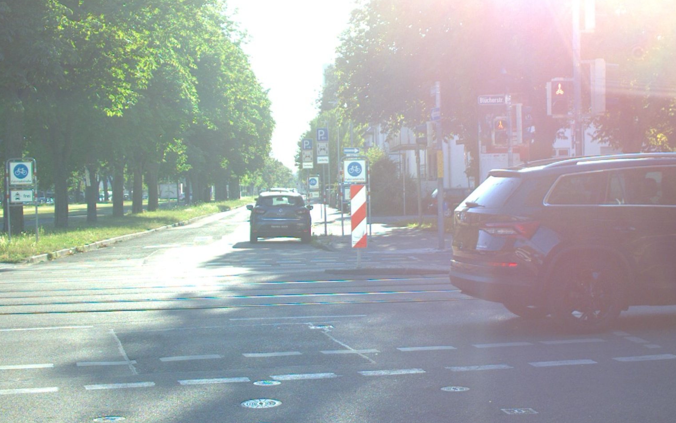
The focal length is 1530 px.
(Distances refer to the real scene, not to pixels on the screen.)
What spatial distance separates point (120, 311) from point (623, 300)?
628 cm

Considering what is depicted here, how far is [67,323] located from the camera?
16.4 meters

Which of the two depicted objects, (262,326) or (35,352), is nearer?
(35,352)

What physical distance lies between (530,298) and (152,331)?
3.88m

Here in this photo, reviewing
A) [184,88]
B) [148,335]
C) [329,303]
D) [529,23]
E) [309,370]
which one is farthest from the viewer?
[184,88]

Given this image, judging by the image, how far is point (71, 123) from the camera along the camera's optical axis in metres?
60.3

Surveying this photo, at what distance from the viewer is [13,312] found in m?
17.8

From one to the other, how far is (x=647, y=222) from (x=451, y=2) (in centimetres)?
2986

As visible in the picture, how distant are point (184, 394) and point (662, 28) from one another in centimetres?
2261

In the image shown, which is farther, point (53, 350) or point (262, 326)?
point (262, 326)

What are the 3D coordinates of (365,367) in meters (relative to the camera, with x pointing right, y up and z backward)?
(0.23, -1.27, -12.50)

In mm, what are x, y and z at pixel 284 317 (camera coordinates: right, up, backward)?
(-579, -1134, -16567)

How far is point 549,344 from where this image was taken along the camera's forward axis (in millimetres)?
13860

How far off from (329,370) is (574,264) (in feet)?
10.7

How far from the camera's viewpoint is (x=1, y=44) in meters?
36.7

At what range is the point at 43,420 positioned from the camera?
10.3 m

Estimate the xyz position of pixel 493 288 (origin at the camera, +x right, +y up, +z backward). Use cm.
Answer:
(143, -70, -1408)

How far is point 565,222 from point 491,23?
22.5 metres

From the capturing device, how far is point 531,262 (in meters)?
14.4

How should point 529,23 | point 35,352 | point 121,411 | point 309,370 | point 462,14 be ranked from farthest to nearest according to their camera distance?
point 462,14
point 529,23
point 35,352
point 309,370
point 121,411

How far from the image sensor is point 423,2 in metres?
43.4

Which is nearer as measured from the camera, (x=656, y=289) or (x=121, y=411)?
(x=121, y=411)

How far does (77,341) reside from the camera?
1466 centimetres
